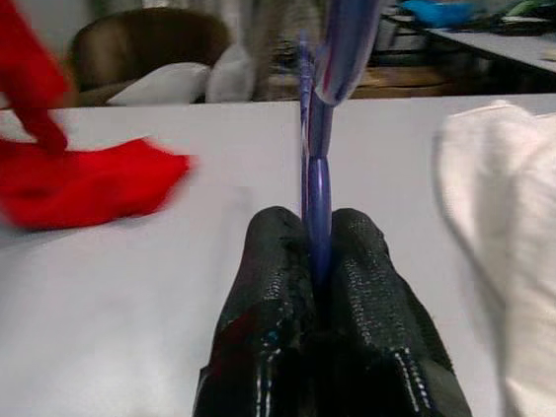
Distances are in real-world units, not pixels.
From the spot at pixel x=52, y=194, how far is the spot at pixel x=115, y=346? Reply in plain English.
Somewhere around 17.2 centimetres.

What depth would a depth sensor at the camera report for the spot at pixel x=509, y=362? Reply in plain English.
23.3 centimetres.

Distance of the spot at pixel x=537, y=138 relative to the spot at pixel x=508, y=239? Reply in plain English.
It's about 17.7 centimetres.

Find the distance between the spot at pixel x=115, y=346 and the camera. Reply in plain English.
The camera is 25.4 centimetres from the spot at pixel x=115, y=346.

